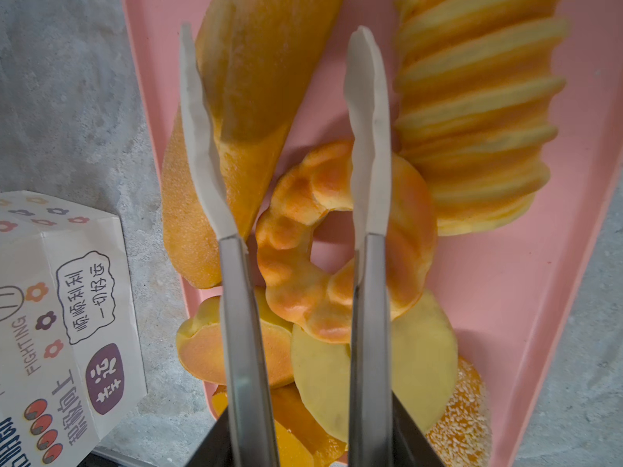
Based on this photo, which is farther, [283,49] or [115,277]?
[115,277]

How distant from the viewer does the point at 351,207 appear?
0.474ft

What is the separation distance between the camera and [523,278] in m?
0.161

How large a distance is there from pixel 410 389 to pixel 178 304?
21.5cm

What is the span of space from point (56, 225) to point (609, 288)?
0.372 m

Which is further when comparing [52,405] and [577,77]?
[52,405]

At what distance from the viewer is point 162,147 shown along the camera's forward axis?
0.641 feet

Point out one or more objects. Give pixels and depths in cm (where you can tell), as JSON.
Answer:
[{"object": "long loaf", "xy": [187, 226], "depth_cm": 15.1}, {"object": "ridged loaf", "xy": [478, 121], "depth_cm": 11.3}, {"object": "twisted ring", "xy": [300, 259]}]

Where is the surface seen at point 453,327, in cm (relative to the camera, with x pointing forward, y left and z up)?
(18.2, -10.1, -6.3)

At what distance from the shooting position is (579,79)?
0.132 meters

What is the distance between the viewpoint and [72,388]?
0.218 m

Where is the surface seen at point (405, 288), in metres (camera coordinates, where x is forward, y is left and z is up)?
(0.114, -0.041, -0.023)

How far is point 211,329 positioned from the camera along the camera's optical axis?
0.539 ft

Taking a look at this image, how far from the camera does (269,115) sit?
0.126 meters

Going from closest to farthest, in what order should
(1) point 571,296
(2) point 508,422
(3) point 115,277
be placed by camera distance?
(1) point 571,296, (2) point 508,422, (3) point 115,277

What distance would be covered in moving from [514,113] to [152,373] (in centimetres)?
37.4

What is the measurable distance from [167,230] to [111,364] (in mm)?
193

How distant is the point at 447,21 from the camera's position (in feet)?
0.356
